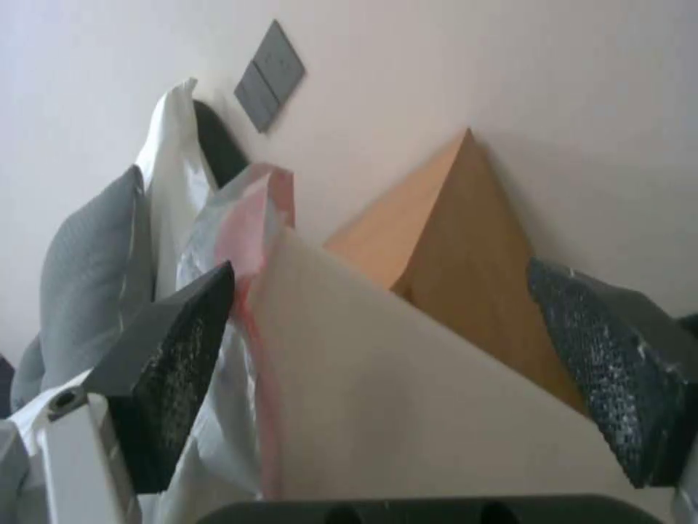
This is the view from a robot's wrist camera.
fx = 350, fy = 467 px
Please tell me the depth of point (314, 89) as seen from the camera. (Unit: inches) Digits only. 27.1
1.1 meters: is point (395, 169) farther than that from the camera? No
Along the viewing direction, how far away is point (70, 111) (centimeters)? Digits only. 108.2
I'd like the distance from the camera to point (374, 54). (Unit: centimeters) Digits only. 60.7
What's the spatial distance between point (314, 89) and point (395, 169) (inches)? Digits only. 7.8
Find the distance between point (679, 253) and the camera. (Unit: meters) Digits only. 0.530
